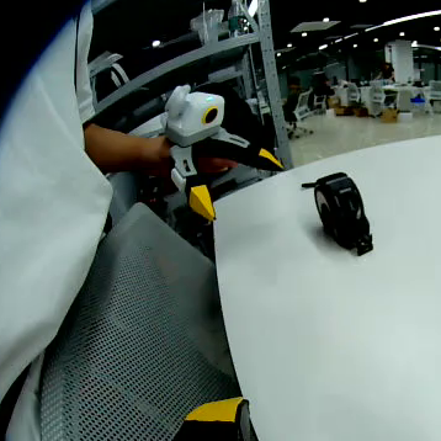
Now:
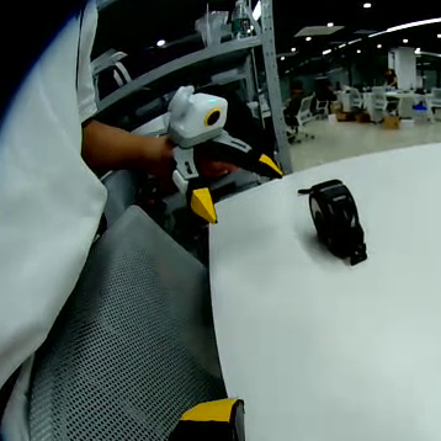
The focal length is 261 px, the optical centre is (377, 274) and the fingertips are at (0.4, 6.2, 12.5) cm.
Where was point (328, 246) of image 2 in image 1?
[334, 238]
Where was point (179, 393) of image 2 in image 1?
[190, 387]
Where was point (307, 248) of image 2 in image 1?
[313, 240]
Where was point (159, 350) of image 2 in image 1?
[170, 344]
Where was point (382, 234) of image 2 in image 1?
[387, 225]
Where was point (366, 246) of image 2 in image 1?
[372, 237]
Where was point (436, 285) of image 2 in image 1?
out of view
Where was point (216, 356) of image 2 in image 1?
[227, 349]
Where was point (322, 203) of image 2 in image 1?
[328, 196]
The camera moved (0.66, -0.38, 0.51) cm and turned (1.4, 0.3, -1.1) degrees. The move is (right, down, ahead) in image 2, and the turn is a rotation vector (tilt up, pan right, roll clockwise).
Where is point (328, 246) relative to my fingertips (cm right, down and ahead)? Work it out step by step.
Match in image 1: (334, 238)
Lens distortion: small
Corrected for the turn = (334, 238) rotated by (-1.4, -0.3, 1.1) degrees = (333, 244)
Parallax in x = 333 − 328 = 5 px, too small to triangulate
Depth by eye ≈ 34.2 cm
Right of the camera ≈ -6.6 cm
Down from the camera ≈ -3.6 cm
Offset = (right, down, depth) − fingertips = (-6.6, -3.6, 34.2) − (0.4, 6.2, 12.5) = (-7.0, -9.8, 21.7) cm
Is that point where the fingertips would close? no
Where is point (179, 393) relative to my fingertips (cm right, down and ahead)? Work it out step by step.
Match in image 1: (190, 387)
Lens distortion: too large to triangulate
Depth by eye ≈ 16.9 cm
Right of the camera ≈ -18.2 cm
Down from the camera ≈ 10.9 cm
Offset = (right, down, depth) − fingertips = (-18.2, 10.9, 16.9) − (0.4, 6.2, 12.5) = (-18.6, 4.7, 4.4) cm
Is that point where the fingertips would close? no
